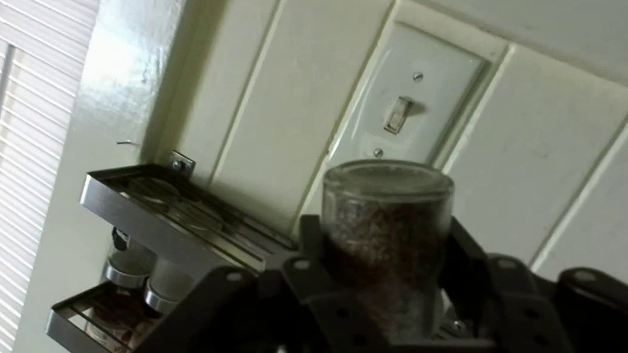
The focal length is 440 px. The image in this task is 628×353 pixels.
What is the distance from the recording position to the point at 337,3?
0.337 m

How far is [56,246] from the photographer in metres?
0.429

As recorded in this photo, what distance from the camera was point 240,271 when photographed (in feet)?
0.387

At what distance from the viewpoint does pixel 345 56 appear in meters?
0.340

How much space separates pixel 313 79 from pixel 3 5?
0.424 metres

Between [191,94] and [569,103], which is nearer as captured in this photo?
[569,103]

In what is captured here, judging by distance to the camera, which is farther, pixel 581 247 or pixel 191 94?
pixel 191 94

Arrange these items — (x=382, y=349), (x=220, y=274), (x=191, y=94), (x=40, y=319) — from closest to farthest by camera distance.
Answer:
(x=382, y=349) → (x=220, y=274) → (x=191, y=94) → (x=40, y=319)

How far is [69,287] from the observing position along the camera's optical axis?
429 mm

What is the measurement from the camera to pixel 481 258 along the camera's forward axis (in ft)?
0.431

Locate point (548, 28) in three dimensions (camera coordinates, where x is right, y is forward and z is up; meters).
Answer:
(0.143, 0.281, 0.090)

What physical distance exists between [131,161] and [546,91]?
0.336 metres

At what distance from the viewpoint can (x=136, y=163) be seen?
39.6cm

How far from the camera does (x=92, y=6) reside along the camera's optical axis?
1.553 ft

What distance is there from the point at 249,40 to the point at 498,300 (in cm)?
31.4

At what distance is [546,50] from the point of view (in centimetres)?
28.6

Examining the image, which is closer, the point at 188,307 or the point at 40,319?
the point at 188,307

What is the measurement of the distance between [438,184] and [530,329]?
58 mm

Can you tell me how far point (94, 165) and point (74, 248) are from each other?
0.086m

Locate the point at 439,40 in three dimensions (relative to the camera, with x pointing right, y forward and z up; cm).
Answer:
(8.6, 31.3, 9.4)

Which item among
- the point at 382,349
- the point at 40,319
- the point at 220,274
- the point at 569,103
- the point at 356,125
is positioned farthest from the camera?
the point at 40,319

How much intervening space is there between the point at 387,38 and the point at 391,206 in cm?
22.6

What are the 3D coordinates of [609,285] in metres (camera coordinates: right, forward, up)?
(0.076, 0.117, -0.028)
